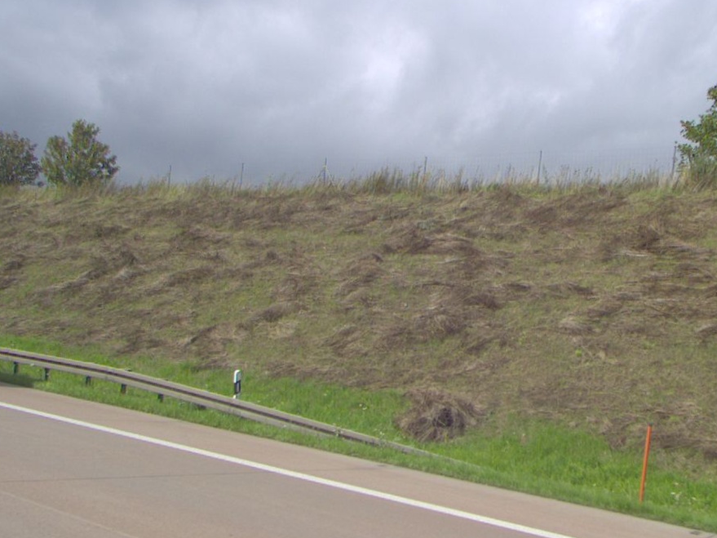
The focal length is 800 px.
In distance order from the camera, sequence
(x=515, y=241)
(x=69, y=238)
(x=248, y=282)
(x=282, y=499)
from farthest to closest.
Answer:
(x=69, y=238), (x=248, y=282), (x=515, y=241), (x=282, y=499)

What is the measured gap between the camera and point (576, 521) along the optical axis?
30.6 ft

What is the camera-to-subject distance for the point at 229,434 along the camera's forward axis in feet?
48.0

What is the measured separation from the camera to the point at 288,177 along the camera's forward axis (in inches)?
1496

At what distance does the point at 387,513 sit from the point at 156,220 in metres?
32.2

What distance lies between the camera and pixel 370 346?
21857 mm

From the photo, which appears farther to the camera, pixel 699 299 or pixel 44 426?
pixel 699 299

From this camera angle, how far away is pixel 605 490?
1132 centimetres

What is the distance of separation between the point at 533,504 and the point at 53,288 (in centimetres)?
2677

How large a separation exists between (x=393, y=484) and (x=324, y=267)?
58.8ft

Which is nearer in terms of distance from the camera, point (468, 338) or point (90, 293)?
point (468, 338)

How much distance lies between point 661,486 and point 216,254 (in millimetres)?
22041

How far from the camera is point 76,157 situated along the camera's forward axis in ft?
177

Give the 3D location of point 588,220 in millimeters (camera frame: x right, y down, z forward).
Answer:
(7576, -1534, 26206)

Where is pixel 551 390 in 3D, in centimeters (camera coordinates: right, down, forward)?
(437, 262, 1775)

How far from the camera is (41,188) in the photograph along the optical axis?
49957 mm

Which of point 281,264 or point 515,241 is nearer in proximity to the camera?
point 515,241

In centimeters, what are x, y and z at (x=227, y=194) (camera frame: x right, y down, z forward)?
(-616, -333, 4004)

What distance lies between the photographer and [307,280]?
2739 cm

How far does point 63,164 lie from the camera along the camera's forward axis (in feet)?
183

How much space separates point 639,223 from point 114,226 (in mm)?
24018

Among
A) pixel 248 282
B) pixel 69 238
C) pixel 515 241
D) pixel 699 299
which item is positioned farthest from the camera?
pixel 69 238

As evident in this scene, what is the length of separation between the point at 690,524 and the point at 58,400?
42.1 ft
